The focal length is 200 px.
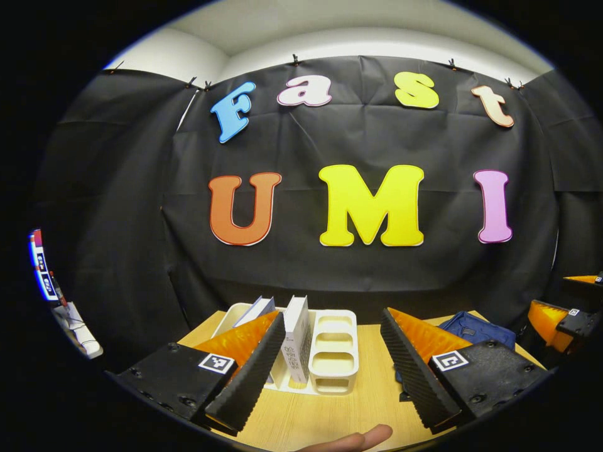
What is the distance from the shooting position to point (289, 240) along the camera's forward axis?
2.032 ft

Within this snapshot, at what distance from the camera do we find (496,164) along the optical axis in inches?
16.22

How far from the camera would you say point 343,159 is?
0.581m

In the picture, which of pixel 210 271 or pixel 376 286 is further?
pixel 210 271

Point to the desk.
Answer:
[313,414]

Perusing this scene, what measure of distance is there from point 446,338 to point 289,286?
0.581m

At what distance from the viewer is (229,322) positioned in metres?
0.454

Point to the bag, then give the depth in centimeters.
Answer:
[476,330], 32.7 centimeters

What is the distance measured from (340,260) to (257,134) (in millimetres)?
597

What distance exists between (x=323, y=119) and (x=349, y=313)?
69.1cm

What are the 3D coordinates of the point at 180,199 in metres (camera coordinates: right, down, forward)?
(-0.513, -0.125, 0.717)

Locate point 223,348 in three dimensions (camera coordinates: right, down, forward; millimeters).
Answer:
(-47, 75, 84)

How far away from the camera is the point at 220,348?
8.5 centimetres

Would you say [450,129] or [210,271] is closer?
[450,129]

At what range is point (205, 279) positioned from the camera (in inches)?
28.50

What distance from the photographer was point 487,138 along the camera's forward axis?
0.420 m

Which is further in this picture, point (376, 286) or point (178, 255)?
point (178, 255)

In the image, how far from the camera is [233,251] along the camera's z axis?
0.670 m

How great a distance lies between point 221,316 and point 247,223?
44.7 cm
